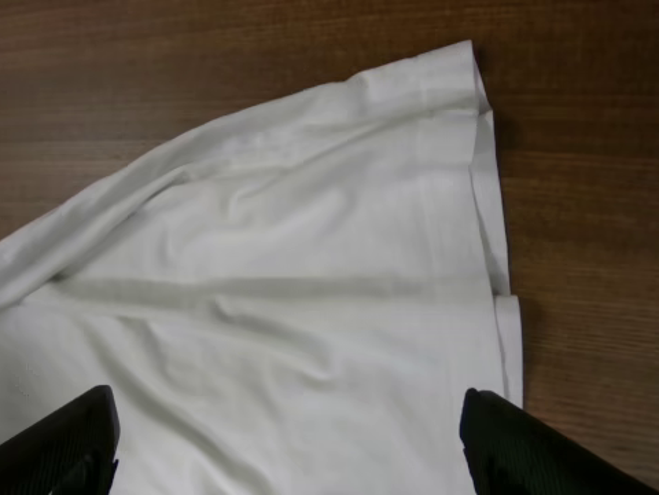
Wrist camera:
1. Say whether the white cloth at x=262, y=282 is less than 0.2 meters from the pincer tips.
yes
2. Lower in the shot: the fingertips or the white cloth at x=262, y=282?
the fingertips
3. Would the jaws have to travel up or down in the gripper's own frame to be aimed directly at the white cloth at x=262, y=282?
down
